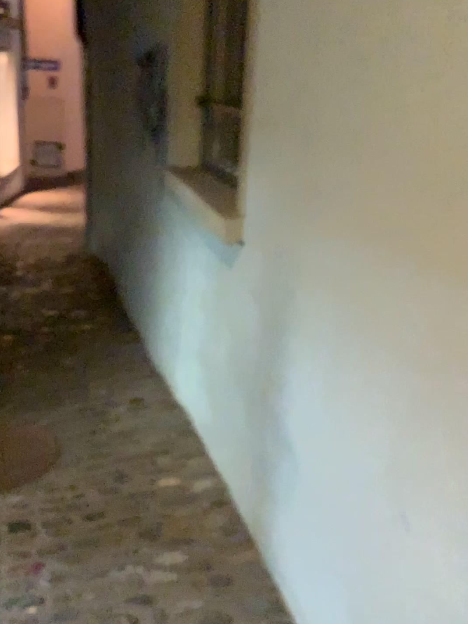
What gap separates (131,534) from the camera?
7.74 ft

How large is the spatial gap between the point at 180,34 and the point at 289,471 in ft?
7.59

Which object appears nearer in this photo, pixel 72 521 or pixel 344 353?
pixel 344 353

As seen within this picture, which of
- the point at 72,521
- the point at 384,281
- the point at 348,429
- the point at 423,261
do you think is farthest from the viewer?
the point at 72,521

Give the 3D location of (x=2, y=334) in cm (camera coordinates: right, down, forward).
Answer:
(-142, 13, 430)

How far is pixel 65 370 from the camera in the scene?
151 inches

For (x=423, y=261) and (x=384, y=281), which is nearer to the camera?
(x=423, y=261)

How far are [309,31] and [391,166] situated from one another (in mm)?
674

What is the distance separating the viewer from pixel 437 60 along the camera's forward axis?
49.2 inches

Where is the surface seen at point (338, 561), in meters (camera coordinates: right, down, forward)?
(0.25, 0.60, 1.74)

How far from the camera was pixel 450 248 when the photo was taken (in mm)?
1210

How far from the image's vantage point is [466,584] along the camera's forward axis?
1.19 metres

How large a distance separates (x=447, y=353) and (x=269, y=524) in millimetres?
1245

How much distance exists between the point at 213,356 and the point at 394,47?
1.85m

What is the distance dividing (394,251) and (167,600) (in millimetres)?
1247

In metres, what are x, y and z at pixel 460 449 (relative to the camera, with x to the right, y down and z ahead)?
(0.38, 0.23, 1.19)

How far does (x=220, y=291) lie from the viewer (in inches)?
118

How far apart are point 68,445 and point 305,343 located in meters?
1.44

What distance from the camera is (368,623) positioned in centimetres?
158

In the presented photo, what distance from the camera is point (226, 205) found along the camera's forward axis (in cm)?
290

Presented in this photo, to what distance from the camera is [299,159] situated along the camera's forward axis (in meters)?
2.00

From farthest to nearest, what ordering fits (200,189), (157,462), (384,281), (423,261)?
1. (200,189)
2. (157,462)
3. (384,281)
4. (423,261)
